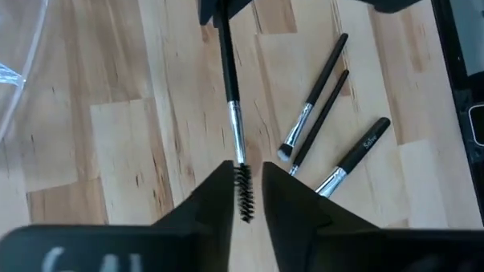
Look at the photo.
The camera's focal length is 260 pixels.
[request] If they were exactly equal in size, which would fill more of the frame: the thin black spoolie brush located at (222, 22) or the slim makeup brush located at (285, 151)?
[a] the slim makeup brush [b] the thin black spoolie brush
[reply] [b] the thin black spoolie brush
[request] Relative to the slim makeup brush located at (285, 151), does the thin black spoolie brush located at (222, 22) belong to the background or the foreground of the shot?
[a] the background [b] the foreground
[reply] [b] the foreground
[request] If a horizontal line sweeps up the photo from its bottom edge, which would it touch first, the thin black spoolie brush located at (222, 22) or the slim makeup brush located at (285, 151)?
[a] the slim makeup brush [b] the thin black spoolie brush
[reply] [a] the slim makeup brush
